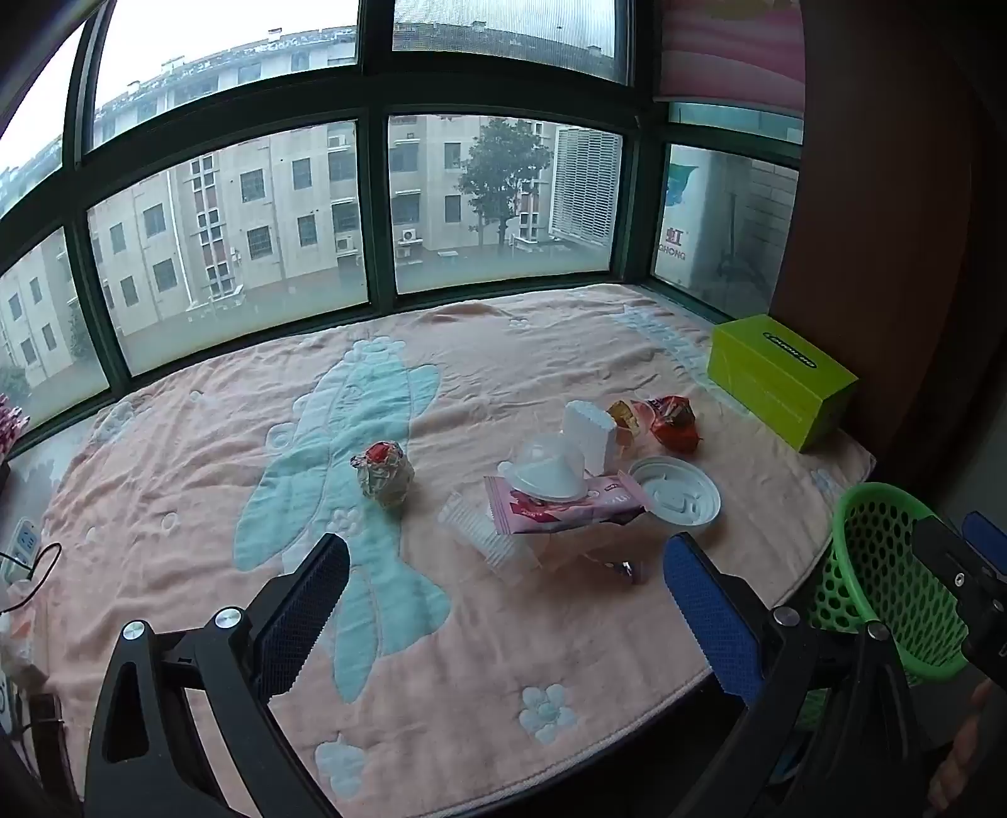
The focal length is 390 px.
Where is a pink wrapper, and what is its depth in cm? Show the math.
Location: (610, 498)
Edge pixels: (490, 505), (642, 501)
Apparent span = √((642 − 490)² + (505 − 501)²) = 152 px
True span ≈ 11.7 cm
Distance from the camera = focal length × true span / apparent span = 390 × 11.7 / 152 = 30.0 cm
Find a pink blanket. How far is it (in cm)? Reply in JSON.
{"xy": [449, 688], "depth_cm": 21.7}
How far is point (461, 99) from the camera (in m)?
0.506
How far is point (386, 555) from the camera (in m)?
0.304
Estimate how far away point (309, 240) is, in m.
0.596
